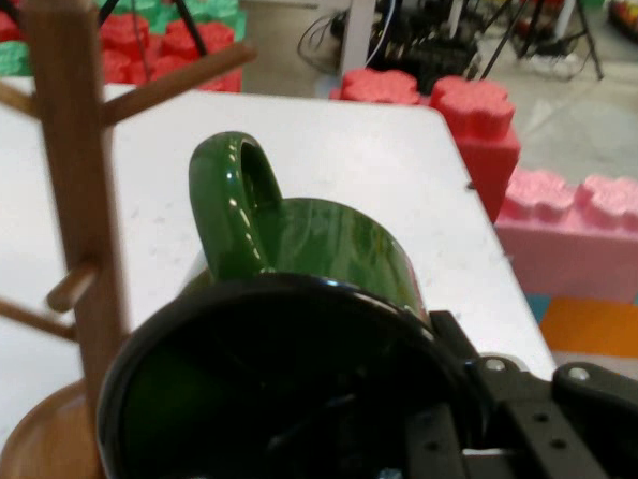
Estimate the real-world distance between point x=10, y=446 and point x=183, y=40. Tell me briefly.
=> Between point x=10, y=446 and point x=183, y=40, the distance is 849 mm.
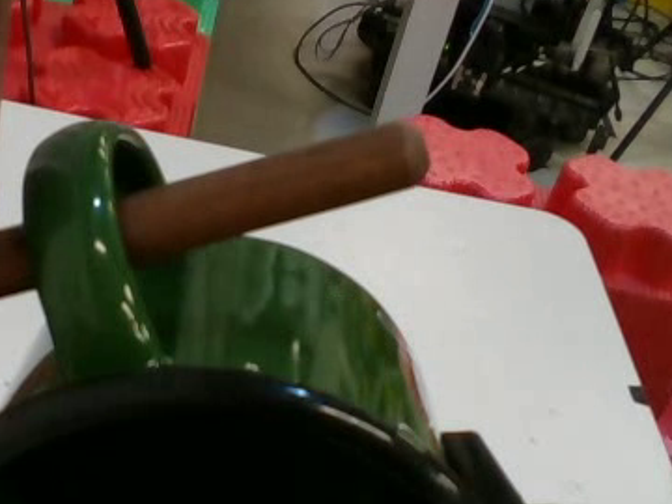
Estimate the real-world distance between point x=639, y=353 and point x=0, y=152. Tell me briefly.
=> Between point x=639, y=353 and point x=0, y=152, the distance is 558 mm.
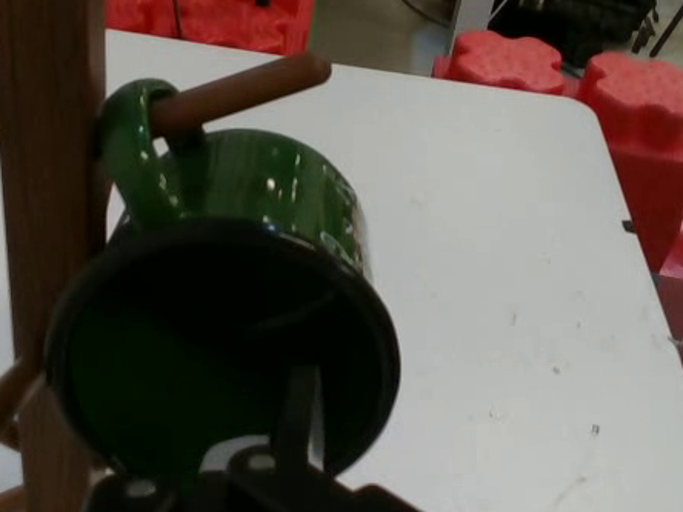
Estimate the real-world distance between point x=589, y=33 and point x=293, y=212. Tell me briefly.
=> Between point x=589, y=33 and point x=293, y=212, the distance is 2052 mm.
